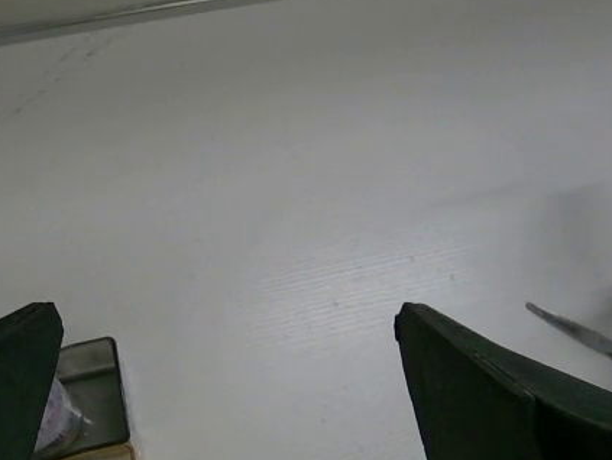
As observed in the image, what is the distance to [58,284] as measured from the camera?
48.3cm

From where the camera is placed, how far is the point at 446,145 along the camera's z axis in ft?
1.990

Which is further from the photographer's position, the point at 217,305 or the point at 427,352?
the point at 217,305

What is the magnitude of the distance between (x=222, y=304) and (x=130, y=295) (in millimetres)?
81

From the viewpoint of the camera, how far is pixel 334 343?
19.82 inches

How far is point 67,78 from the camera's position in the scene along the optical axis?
56.8cm

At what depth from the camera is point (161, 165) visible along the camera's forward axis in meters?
0.546

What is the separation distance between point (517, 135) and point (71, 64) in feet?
1.561

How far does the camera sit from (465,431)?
106 millimetres

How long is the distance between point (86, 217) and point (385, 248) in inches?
11.16

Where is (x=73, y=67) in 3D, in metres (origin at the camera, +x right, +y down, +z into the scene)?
(-0.243, -0.170, 0.575)

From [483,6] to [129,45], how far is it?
0.414 metres

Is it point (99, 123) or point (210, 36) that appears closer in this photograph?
point (99, 123)

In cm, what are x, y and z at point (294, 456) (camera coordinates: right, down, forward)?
(-1.0, 18.6, 45.9)

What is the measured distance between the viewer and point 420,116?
0.617 meters

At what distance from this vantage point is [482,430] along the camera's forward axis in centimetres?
9.9

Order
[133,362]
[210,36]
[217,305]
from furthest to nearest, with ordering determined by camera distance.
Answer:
[210,36] > [217,305] > [133,362]

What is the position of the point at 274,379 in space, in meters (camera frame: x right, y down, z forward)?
(-0.028, 0.129, 0.481)

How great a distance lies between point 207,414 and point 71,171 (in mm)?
264

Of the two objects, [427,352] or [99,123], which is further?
[99,123]

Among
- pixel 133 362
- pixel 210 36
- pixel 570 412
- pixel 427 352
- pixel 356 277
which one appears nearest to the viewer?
pixel 570 412

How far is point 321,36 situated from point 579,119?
0.294m

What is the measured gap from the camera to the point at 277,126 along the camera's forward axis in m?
0.584
